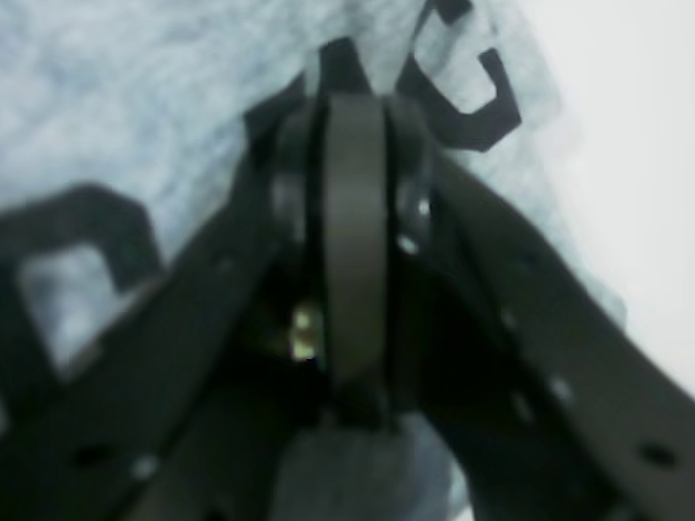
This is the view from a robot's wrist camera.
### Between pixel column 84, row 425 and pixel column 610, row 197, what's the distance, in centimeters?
10.7 centimeters

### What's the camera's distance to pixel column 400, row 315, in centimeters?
9.8 centimeters

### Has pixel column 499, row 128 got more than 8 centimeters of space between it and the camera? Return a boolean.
true

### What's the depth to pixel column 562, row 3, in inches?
5.4 inches

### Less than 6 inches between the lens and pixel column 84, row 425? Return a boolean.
true

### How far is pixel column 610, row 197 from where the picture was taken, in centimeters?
13.9 centimeters

